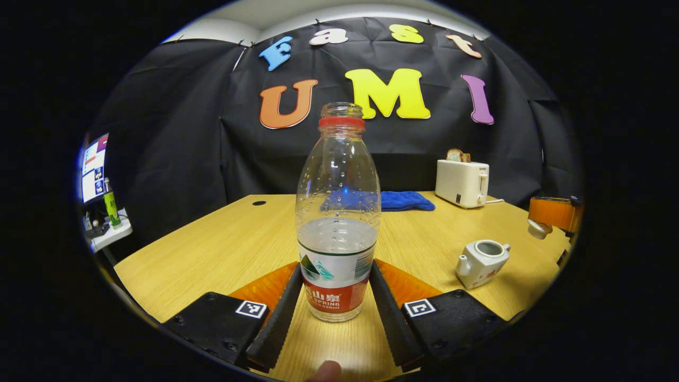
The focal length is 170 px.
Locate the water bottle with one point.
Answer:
(338,212)

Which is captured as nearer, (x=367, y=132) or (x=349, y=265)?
(x=349, y=265)

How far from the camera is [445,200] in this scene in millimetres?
490

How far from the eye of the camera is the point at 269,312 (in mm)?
65

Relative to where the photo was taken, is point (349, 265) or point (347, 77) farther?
point (347, 77)

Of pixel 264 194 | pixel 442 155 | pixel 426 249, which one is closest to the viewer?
pixel 426 249

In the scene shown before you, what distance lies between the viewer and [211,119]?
1.915ft

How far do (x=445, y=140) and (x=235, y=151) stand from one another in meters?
0.927

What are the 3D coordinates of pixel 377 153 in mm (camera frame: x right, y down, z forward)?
(139, -164, 579)

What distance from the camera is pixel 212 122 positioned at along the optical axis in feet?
1.934

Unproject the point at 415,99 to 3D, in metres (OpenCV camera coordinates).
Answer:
(0.300, -0.418, 0.514)

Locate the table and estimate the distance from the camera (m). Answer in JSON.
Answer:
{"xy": [222, 250], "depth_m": 0.246}

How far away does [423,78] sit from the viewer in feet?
1.577

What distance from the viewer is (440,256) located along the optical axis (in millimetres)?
216

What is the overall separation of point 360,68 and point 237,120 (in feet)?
2.077

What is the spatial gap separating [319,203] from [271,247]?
23.2cm

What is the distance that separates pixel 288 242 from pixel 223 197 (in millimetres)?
634

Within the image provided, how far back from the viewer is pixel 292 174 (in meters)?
0.661

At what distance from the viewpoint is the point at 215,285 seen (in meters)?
0.150
